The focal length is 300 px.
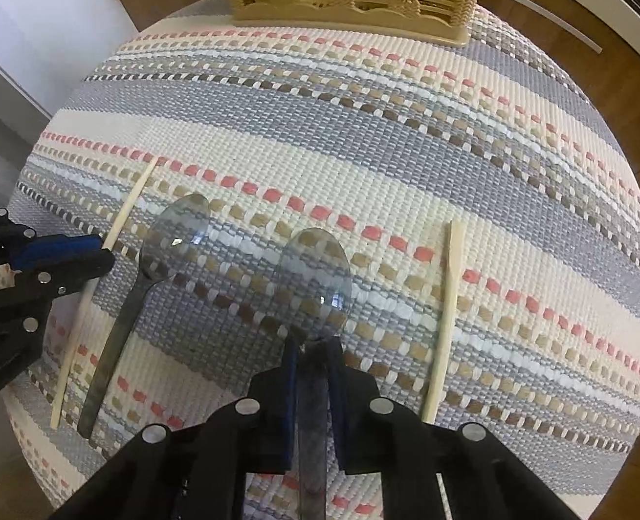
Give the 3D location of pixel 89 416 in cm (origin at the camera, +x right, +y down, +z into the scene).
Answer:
(-14.2, 9.4, 12.5)

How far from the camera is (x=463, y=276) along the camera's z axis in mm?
129

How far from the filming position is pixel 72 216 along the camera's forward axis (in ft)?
0.510

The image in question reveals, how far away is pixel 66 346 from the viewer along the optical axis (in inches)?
5.33

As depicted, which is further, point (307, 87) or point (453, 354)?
point (307, 87)

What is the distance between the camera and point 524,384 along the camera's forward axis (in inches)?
4.55

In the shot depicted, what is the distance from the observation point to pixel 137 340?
0.438 feet

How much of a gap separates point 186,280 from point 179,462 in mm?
96

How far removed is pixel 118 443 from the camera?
0.396 feet

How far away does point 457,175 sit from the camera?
141 mm

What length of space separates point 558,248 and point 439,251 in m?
0.077

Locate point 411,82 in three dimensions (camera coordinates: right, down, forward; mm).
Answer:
(57, -110, 157)

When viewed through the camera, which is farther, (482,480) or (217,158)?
(217,158)

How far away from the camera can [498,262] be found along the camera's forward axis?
0.426 ft

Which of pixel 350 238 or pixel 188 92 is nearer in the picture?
pixel 350 238

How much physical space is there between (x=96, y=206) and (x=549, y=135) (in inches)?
11.86

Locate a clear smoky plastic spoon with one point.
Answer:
(315, 271)

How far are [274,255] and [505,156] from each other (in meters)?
0.141
